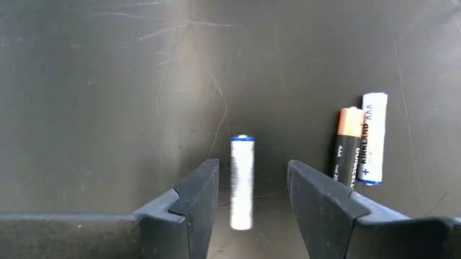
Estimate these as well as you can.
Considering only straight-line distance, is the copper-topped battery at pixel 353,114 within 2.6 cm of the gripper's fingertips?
Nope
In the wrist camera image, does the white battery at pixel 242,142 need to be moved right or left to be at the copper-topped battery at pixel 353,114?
Right
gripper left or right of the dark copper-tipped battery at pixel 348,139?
Left
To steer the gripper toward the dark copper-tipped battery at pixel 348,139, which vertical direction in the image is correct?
Up
